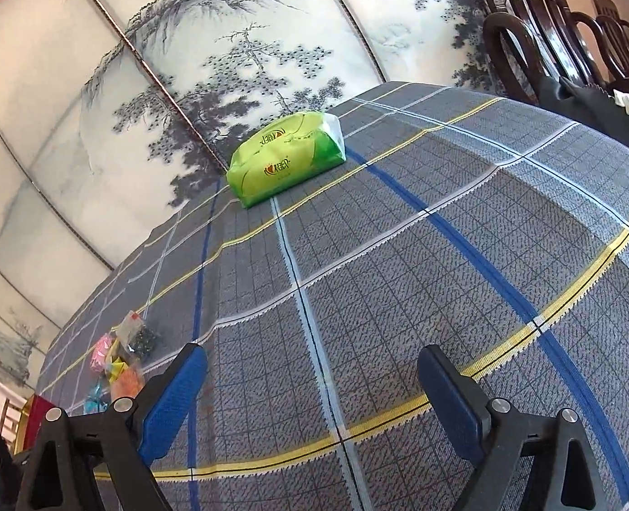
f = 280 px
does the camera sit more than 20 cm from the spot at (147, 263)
Yes
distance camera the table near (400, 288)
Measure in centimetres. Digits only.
15.2
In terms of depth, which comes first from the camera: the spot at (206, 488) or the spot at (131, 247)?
spot at (206, 488)
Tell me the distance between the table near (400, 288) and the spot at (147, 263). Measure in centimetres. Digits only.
43.6
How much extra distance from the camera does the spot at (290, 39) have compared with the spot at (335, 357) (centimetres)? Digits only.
38.6
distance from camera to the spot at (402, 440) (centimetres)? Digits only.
9.5
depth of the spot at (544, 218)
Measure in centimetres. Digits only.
12.6
